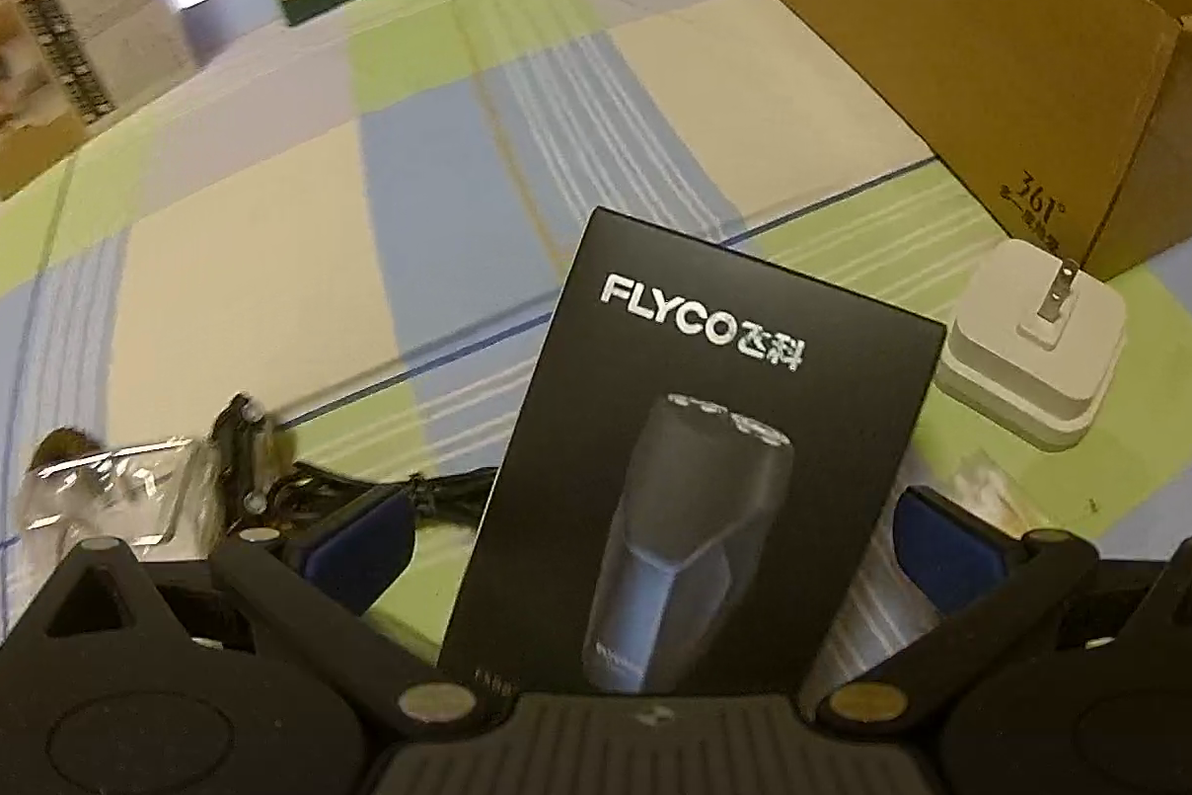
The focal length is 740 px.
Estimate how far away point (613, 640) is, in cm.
14.5
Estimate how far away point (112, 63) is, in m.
0.374
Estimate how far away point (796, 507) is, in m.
0.140
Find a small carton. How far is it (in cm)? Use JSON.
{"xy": [50, 41], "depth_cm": 33.2}
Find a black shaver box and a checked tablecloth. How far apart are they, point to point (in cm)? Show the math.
Black shaver box: pixel (707, 466), depth ≈ 14.3 cm
Checked tablecloth: pixel (401, 199), depth ≈ 32.7 cm
Offset in the image plane ≈ 15.3 cm
Depth offset = 32.7 − 14.3 = 18.4 cm
Total distance = √(offset in the image plane² + depth offset²) = √(15.3² + 18.4²) = 23.9 cm
